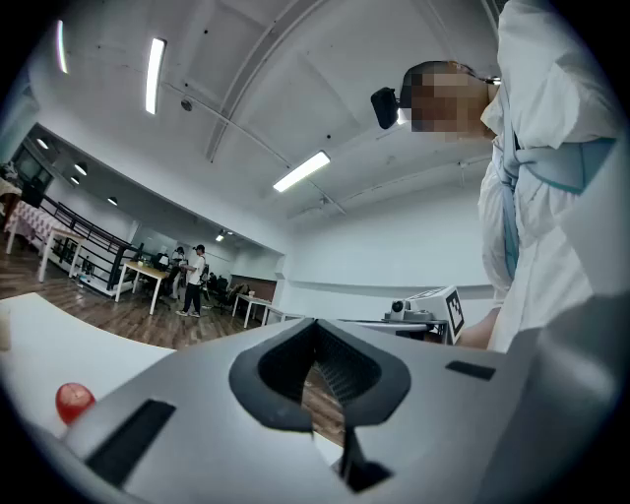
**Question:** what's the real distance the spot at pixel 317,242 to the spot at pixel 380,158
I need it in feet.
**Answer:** about 7.3ft

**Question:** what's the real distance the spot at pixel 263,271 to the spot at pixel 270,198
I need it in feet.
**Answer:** about 8.4ft

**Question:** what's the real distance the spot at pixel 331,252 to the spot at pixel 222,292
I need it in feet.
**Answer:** about 14.4ft

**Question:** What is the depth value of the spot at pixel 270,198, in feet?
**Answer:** about 11.6ft

